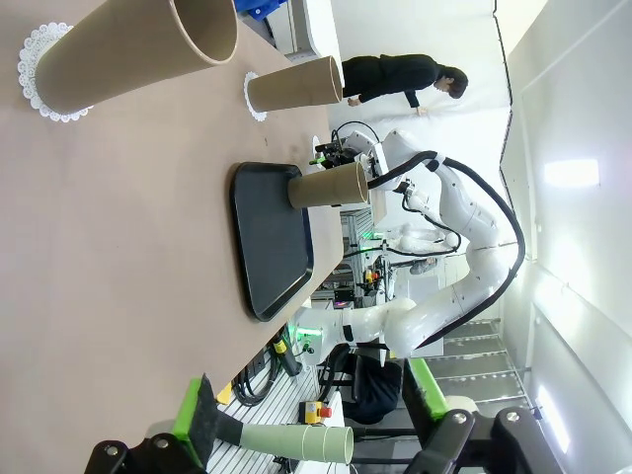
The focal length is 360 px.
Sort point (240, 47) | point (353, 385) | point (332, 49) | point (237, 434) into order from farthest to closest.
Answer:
point (353, 385) > point (332, 49) > point (237, 434) > point (240, 47)

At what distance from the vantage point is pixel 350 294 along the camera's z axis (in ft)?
8.840

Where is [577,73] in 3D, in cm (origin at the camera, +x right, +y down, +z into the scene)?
(206.7, -132.9, 204.8)

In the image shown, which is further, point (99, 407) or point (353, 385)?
point (353, 385)

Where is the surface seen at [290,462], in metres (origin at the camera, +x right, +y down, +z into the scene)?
(-0.072, 0.649, 0.914)

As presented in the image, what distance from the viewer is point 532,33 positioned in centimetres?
264.5

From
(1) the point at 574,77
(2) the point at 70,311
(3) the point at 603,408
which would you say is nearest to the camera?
(2) the point at 70,311

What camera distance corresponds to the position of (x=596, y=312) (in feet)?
7.057

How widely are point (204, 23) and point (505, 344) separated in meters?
5.031

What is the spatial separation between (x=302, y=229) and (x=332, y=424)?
813 millimetres

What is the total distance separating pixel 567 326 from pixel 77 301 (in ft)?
11.705

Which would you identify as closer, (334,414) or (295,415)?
(295,415)

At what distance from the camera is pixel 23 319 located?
7.71 inches

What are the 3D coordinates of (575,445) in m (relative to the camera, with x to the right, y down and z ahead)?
(2.293, 1.799, 2.166)

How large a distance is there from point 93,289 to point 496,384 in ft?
14.300

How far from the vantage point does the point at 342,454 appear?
65.5 centimetres

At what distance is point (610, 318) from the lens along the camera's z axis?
1.923 m

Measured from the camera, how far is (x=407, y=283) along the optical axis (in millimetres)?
2581

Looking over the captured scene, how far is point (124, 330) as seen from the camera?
301 millimetres

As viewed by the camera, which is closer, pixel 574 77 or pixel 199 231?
pixel 199 231

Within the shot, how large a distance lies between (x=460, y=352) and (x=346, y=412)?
209.7 centimetres

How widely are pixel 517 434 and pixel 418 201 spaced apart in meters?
2.384

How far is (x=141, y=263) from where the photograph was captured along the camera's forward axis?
33.4 cm
